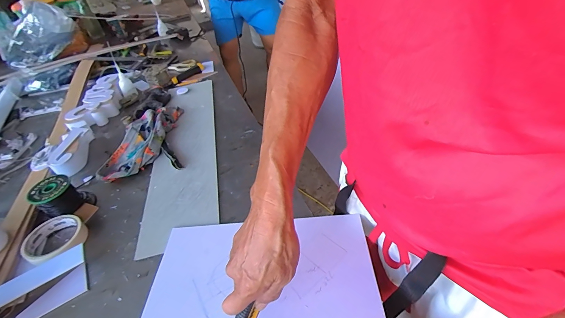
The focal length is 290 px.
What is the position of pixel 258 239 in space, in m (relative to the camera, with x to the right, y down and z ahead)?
(-0.025, 0.084, 0.303)

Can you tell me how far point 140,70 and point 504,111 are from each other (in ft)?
3.723

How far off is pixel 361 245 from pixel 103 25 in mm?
1740

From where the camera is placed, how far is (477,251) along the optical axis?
259 mm

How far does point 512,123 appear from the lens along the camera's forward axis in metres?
0.168

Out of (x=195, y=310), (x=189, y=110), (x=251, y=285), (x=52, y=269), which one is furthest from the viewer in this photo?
(x=189, y=110)

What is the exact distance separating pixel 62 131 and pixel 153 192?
1.268 feet

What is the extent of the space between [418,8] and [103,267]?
53.0cm

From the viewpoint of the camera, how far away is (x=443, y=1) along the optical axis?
0.153 metres

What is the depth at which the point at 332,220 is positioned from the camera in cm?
46.3

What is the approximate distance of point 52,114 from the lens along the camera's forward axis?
2.870 ft

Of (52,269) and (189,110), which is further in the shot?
(189,110)

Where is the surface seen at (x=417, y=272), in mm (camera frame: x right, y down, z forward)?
(142, 120, 309)

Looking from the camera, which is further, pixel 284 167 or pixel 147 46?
pixel 147 46

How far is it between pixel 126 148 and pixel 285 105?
0.482 m

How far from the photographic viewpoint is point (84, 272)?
0.447 meters

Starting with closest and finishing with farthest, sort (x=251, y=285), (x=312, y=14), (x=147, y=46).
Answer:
(x=251, y=285) → (x=312, y=14) → (x=147, y=46)

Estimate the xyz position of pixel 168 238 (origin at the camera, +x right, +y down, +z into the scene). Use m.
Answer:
(-0.187, 0.131, 0.481)

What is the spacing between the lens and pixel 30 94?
100.5 centimetres

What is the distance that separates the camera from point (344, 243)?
0.433 metres

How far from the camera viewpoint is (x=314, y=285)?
15.47 inches

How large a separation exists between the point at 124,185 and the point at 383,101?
1.908 feet

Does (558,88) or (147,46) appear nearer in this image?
(558,88)
